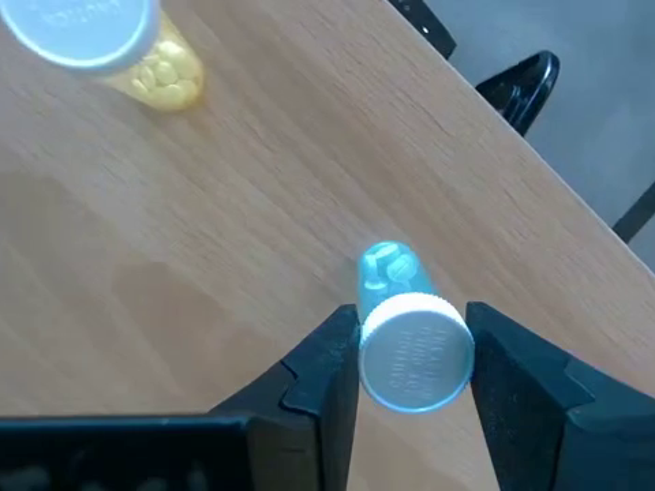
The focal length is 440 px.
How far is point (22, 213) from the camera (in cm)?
13.9
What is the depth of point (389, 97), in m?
0.160
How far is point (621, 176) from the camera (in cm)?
123.7
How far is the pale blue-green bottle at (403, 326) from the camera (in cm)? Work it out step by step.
Real size ≈ 2.2 cm
Edge pixels: (362, 327), (466, 325)
Size in pixels = √((466 - 362)² + (327 - 325)²) = 104 px
Depth = focal length · real size / size in pixels = 440 · 2.2 / 104 = 9.3 cm
